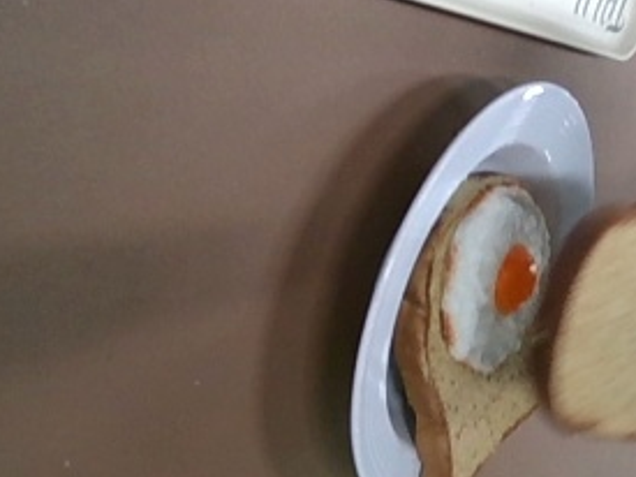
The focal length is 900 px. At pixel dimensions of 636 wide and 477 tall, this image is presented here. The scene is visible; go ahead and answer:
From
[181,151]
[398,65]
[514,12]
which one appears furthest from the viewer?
[514,12]

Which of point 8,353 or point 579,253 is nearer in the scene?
point 8,353

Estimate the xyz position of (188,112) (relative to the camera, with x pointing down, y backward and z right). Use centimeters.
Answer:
(-3.9, -28.7, -3.9)

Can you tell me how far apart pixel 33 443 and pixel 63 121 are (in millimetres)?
97

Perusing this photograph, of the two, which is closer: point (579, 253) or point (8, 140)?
point (8, 140)

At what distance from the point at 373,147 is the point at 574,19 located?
18.2cm

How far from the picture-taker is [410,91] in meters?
0.380

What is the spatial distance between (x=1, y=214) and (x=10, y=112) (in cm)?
2.7

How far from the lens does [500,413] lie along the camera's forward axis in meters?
0.455

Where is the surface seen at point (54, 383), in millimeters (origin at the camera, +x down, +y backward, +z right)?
(43, -281, -76)

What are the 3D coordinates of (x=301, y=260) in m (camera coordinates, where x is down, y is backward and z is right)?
(0.008, -0.357, -0.005)

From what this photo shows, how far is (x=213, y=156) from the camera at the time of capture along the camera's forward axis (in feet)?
0.993

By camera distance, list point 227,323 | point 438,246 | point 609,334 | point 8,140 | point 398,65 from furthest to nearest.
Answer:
1. point 609,334
2. point 438,246
3. point 398,65
4. point 227,323
5. point 8,140

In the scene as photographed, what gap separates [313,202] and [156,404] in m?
0.094

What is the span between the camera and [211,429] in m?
0.346

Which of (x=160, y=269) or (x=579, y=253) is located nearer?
(x=160, y=269)

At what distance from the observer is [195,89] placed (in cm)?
28.7

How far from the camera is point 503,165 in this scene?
43.0cm

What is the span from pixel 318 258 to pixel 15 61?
15.6 cm

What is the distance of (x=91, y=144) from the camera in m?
0.264

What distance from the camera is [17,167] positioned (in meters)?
0.249

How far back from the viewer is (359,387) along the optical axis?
359mm

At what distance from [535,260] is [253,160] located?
0.184 metres
